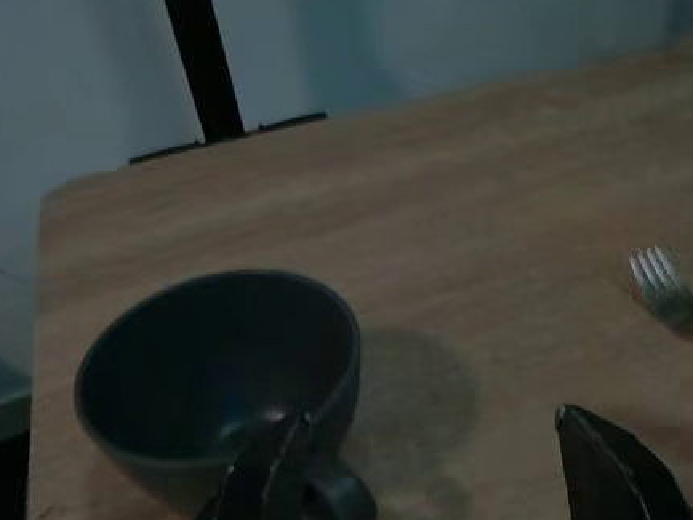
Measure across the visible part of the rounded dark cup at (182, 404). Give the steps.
True span ≈ 9.1 cm
Edge pixels: (76, 404), (356, 404)
Span in the image = 356 − 76 = 280 px
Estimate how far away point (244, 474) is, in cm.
8.5
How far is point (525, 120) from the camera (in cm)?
48.2
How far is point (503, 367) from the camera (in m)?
0.291
